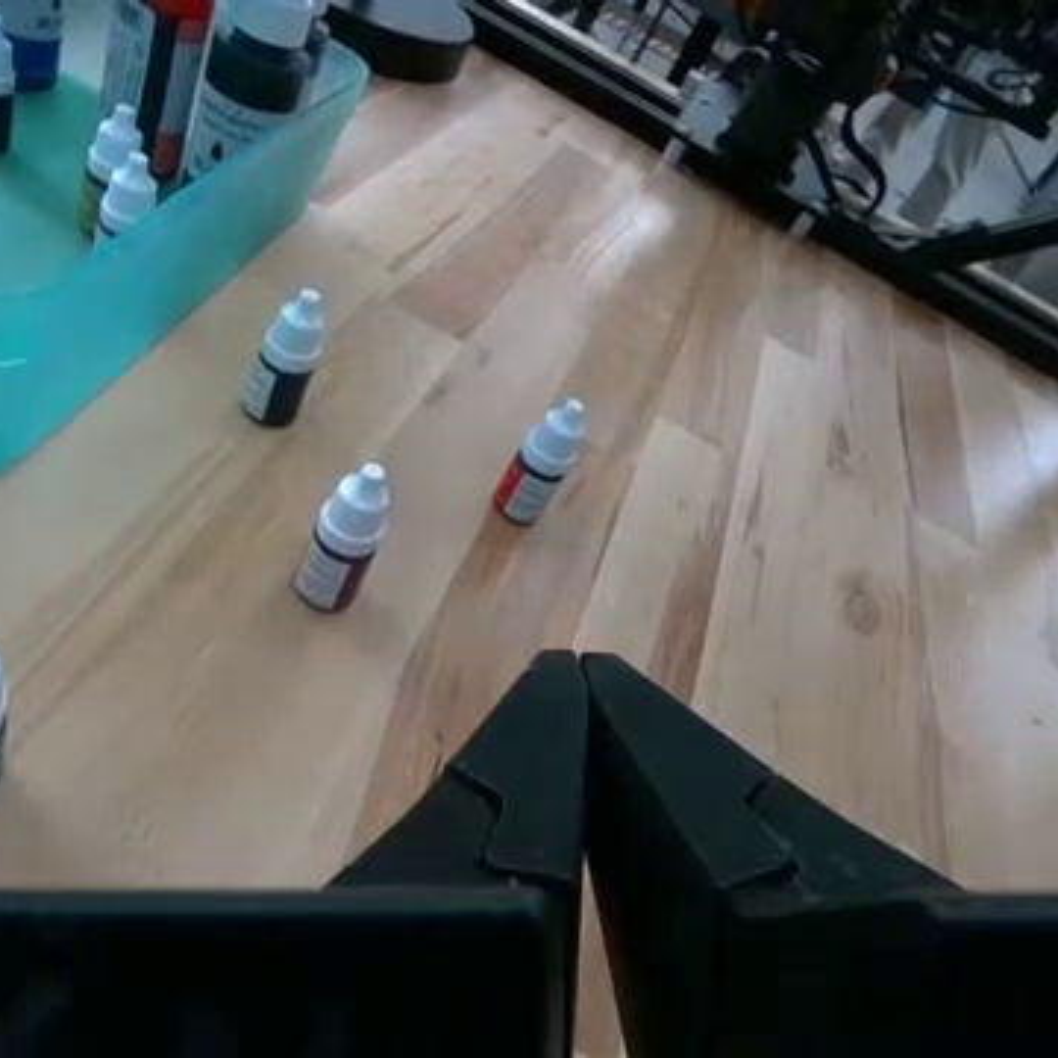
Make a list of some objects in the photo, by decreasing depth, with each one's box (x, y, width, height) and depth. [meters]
- black bottle: [185, 0, 129, 179]; 0.342 m
- small white dropper bottle: [79, 103, 62, 135]; 0.331 m
- small white dropper bottle: [494, 400, 91, 126]; 0.326 m
- small white dropper bottle: [94, 150, 65, 94]; 0.318 m
- small white dropper bottle: [241, 288, 82, 138]; 0.307 m
- small white dropper bottle: [294, 461, 97, 150]; 0.263 m

